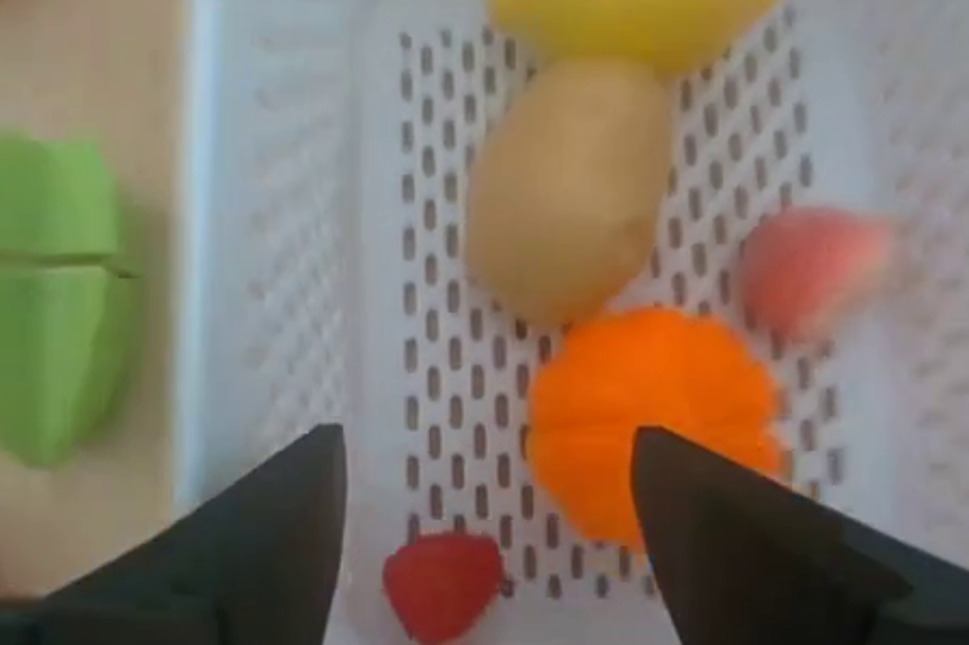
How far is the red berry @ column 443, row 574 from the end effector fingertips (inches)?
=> 2.6
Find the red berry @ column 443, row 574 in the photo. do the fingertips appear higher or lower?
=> higher
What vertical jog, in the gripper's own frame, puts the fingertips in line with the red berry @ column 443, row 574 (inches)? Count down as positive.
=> 2.0
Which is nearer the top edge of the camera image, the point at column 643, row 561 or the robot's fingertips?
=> the robot's fingertips
